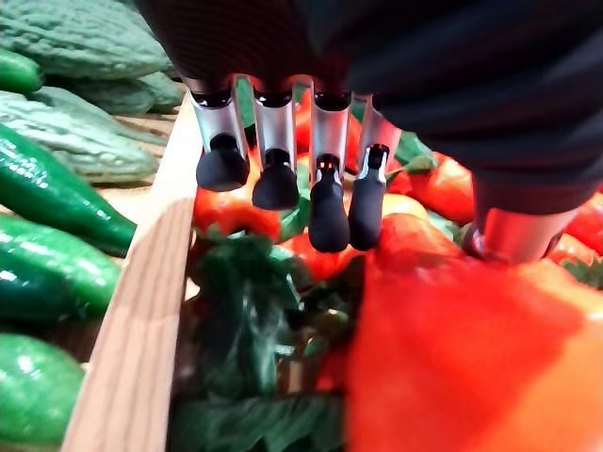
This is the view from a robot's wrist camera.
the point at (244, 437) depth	73 millimetres.
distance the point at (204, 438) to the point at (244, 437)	10 millimetres.
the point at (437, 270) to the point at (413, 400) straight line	38 millimetres.
